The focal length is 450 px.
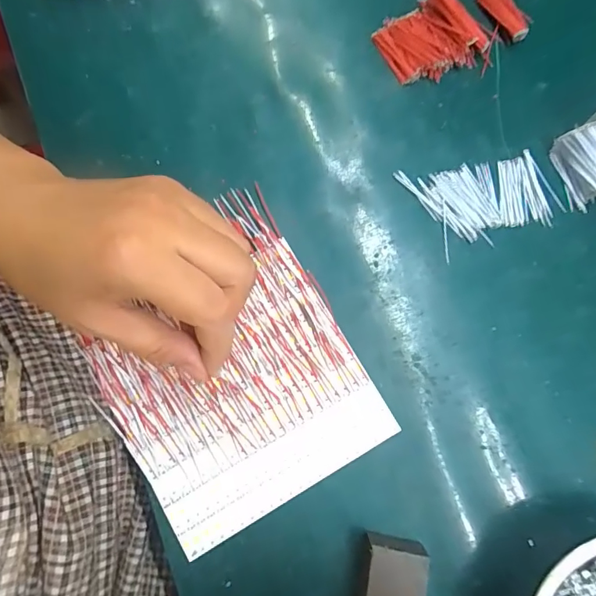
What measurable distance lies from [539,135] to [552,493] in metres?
0.227

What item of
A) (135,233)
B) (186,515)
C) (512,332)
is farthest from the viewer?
(512,332)

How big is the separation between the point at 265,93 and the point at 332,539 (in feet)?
0.952

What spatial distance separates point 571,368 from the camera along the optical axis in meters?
0.285

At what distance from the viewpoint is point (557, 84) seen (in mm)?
318

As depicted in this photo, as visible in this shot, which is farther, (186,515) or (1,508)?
(186,515)

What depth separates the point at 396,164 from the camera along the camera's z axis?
1.004 ft

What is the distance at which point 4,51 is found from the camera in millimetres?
642

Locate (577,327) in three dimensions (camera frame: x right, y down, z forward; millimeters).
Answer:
(174, 18, 289)

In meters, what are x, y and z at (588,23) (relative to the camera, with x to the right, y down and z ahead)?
(0.209, -0.198, 0.330)

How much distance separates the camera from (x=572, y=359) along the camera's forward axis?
0.286 meters

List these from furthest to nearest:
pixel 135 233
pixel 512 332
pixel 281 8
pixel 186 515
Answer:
1. pixel 281 8
2. pixel 512 332
3. pixel 186 515
4. pixel 135 233

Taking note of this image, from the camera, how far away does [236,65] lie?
1.042 feet

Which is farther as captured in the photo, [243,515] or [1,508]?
[243,515]

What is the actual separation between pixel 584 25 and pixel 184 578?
1.481ft

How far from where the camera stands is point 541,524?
269 millimetres

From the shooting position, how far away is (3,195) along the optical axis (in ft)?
0.637

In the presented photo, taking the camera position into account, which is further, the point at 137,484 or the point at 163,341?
the point at 137,484

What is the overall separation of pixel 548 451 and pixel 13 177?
0.323m

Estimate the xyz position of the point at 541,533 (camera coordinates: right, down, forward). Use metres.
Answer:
(0.140, 0.135, 0.267)

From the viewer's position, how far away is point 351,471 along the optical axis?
0.888ft

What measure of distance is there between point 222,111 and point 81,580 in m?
0.314

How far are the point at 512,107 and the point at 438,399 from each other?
0.205 meters
